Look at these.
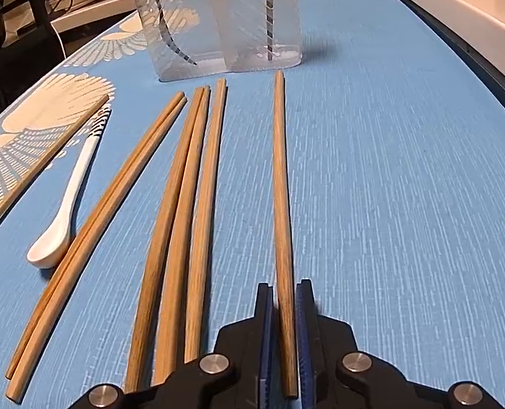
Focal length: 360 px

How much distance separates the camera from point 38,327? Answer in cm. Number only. 12.6
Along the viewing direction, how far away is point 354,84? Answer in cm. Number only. 25.3
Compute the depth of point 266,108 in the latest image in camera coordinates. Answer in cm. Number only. 23.9
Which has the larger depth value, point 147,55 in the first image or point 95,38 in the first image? point 95,38 in the first image
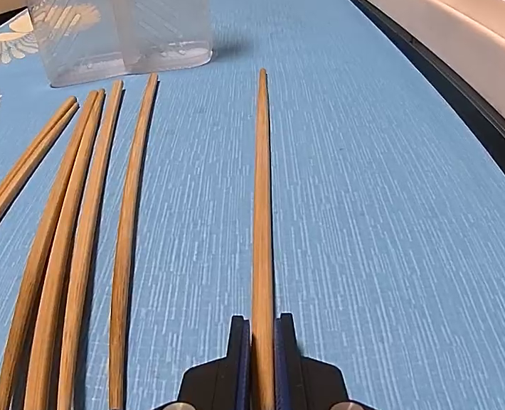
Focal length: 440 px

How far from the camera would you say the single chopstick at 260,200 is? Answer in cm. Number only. 17.9
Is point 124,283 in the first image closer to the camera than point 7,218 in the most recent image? Yes.
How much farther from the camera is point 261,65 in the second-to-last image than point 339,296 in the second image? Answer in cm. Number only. 16.3
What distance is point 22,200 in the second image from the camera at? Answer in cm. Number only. 19.1
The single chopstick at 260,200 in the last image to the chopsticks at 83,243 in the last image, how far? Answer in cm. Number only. 7.3
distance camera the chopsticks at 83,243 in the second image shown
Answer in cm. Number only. 16.0
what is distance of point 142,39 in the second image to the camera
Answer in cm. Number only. 30.9
